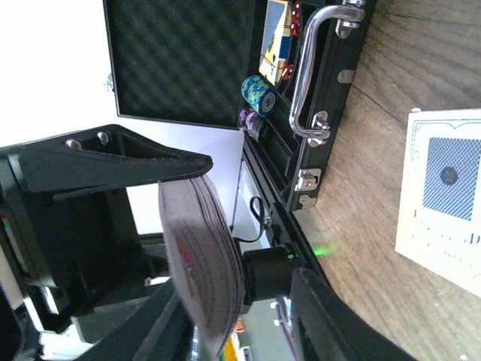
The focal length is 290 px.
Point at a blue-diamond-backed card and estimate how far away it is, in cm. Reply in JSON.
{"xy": [440, 204], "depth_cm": 15.7}
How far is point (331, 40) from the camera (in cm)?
22.7
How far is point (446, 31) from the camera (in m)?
0.169
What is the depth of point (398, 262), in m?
0.214
